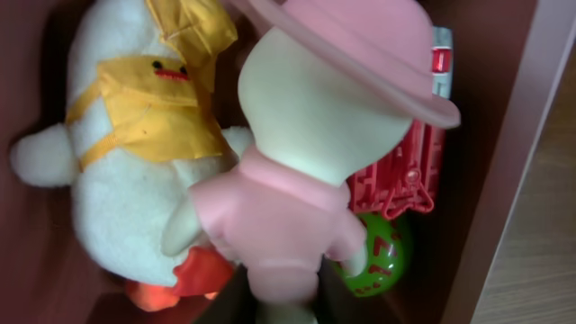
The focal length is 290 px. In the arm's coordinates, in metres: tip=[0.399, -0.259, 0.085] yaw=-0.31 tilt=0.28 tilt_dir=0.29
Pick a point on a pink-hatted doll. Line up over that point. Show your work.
Pink-hatted doll: at (256, 210)
Where the gripper would land: (286, 266)
Error right in the image ≈ -0.008 m
Error up in the image ≈ 0.019 m
Image right, in the arm's axes = (cos(yaw), sin(yaw)) = (cos(-0.31), sin(-0.31)) = (0.952, -0.305)
Image up, in the arm's axes = (-sin(yaw), cos(yaw)) = (0.305, 0.952)
Move = error right * image right + error up * image up = -0.008 * (0.952, -0.305) + 0.019 * (0.305, 0.952) = (-0.002, 0.021) m
Target = tip + move = (0.399, -0.259) + (-0.002, 0.021) = (0.397, -0.238) m
Distance to move = sqrt((-0.002)^2 + 0.021^2) = 0.021 m
Already lined up (within 0.02 m)? 0.021 >= 0.02, so no
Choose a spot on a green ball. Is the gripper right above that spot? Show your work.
Green ball: at (389, 238)
Where the gripper would land: (286, 266)
Error right in the image ≈ 0.060 m
Error up in the image ≈ -0.017 m, after correcting for the viewing angle (in raw pixels, the point is above the landing spot)
Image right, in the arm's axes = (cos(yaw), sin(yaw)) = (cos(-0.31), sin(-0.31)) = (0.952, -0.305)
Image up, in the arm's axes = (-sin(yaw), cos(yaw)) = (0.305, 0.952)
Move = error right * image right + error up * image up = 0.060 * (0.952, -0.305) + (-0.017) * (0.305, 0.952) = (0.052, -0.034) m
Target = tip + move = (0.399, -0.259) + (0.052, -0.034) = (0.451, -0.293) m
Distance to move = sqrt(0.052^2 + (-0.034)^2) = 0.062 m
Lined up (within 0.02 m)? 0.062 >= 0.02, so no
